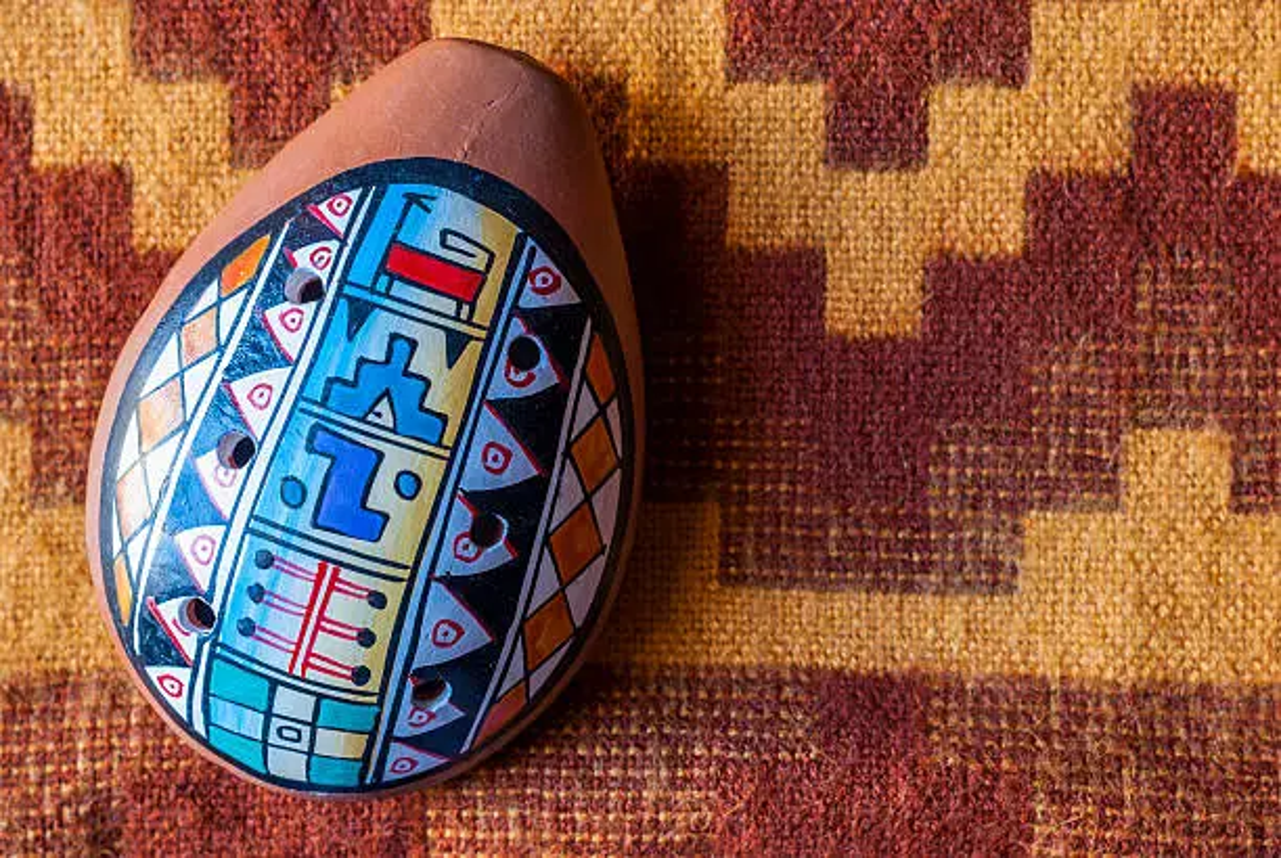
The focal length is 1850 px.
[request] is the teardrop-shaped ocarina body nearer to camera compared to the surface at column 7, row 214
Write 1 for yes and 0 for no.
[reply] 1
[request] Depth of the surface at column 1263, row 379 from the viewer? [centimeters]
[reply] Roughly 25.0 cm.
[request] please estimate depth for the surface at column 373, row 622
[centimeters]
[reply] Roughly 21.4 cm.
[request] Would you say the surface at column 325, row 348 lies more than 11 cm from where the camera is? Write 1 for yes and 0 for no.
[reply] 1
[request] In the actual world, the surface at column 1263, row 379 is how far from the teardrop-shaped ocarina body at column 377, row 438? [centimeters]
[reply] Roughly 12.1 cm.
